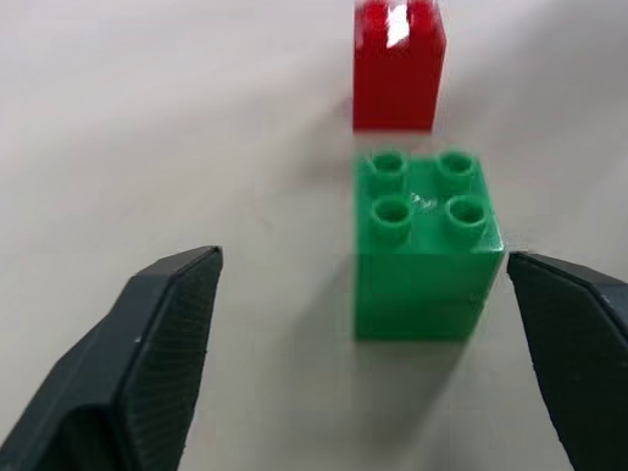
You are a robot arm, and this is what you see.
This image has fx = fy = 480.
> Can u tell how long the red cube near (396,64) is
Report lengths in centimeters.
I'd say 5.3 centimetres.
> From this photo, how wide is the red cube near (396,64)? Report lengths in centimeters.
Around 3.5 centimetres, I'd say.
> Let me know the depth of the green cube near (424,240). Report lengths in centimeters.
About 11.2 centimetres from the camera.
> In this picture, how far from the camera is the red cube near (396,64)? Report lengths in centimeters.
18.5 centimetres.
